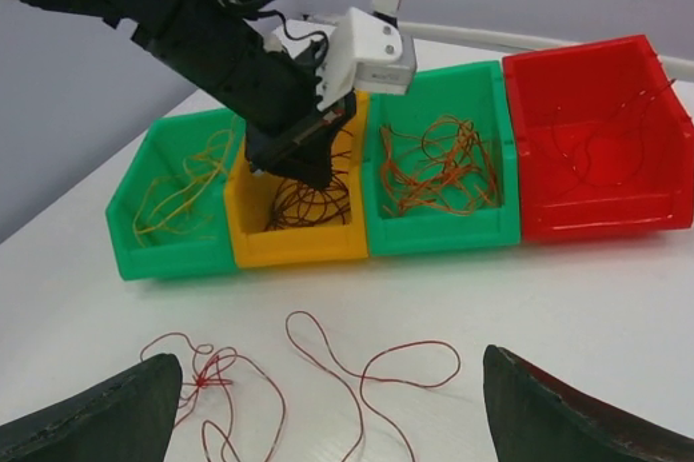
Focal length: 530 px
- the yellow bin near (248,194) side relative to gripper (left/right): left
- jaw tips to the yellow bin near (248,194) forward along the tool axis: 293 mm
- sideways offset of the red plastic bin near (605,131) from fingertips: 245 mm to the right
